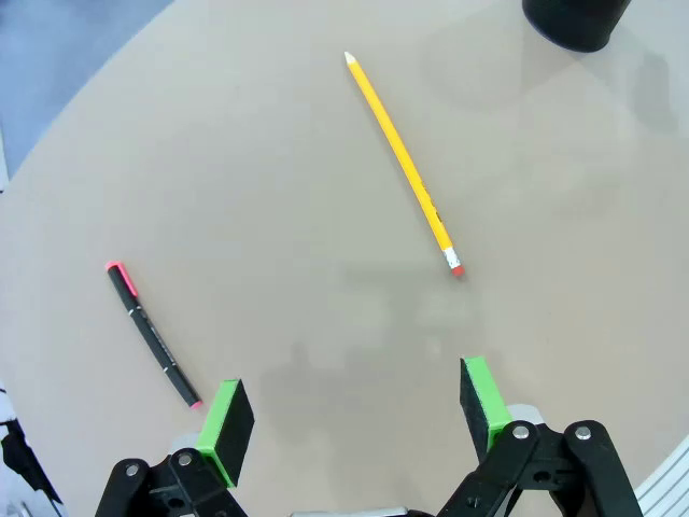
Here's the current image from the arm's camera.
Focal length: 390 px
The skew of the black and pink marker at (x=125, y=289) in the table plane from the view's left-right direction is 52 degrees.
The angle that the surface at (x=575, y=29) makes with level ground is 89 degrees.
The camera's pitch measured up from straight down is 12 degrees.
